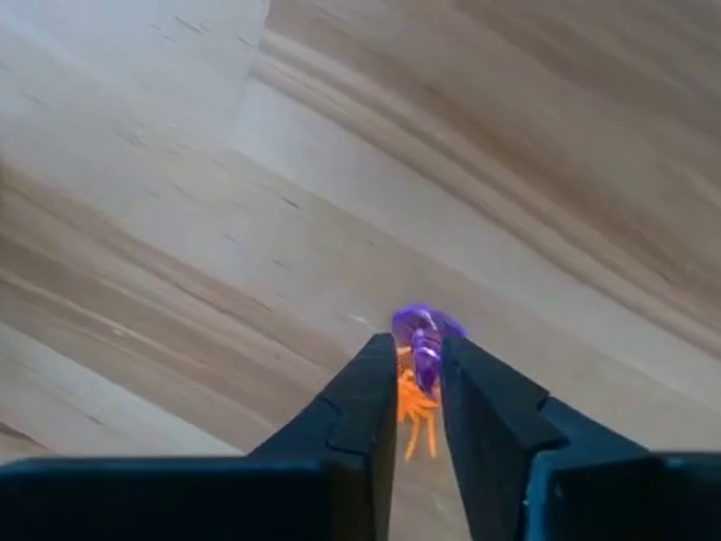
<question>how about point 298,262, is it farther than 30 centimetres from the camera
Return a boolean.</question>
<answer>false</answer>
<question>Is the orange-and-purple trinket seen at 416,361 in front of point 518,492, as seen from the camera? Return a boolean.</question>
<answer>false</answer>
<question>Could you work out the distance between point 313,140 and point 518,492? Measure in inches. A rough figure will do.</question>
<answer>~3 inches</answer>
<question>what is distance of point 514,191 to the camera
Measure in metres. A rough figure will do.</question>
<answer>~0.11 metres</answer>
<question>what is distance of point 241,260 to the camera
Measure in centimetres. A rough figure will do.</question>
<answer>~13 centimetres</answer>
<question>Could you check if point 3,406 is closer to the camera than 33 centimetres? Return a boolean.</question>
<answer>true</answer>
